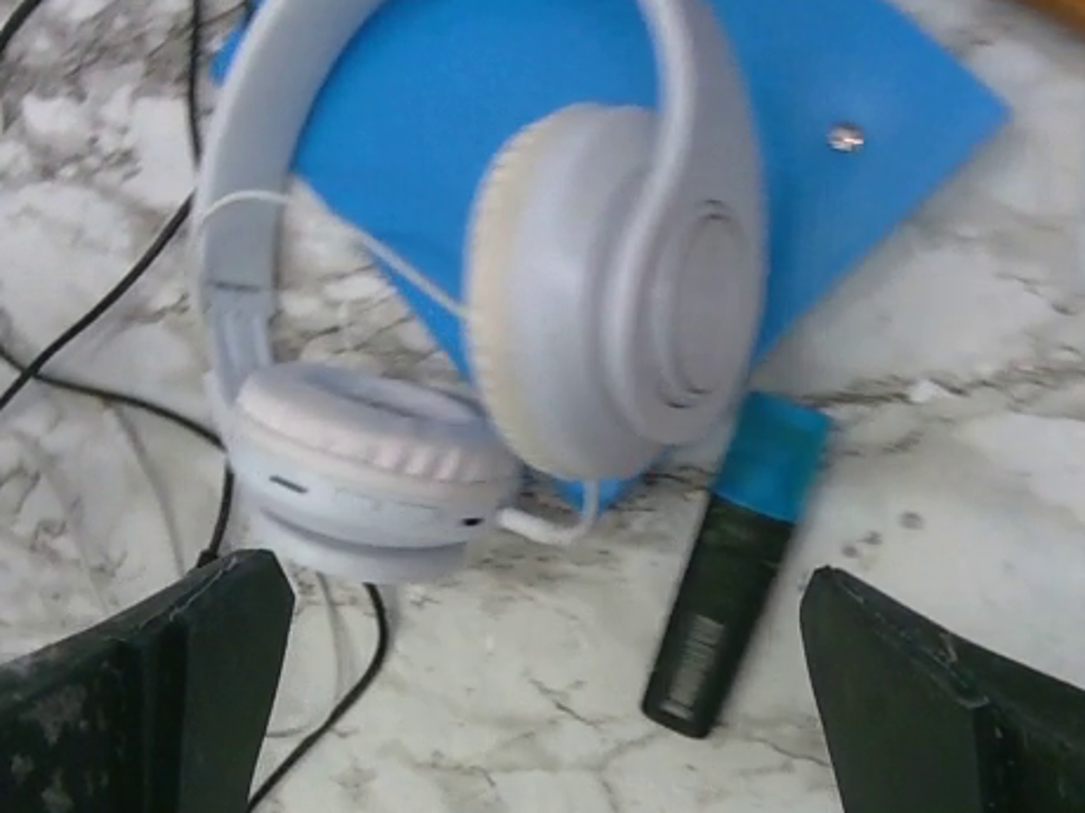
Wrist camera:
Q: Tell me if the white headphones at (x=616, y=229) is up or down from the blue-capped marker at (x=763, y=486) in this photo.
A: up
Q: Does the blue-capped marker at (x=763, y=486) measure more than 0.48 inches in width? Reply YES or NO.
A: YES
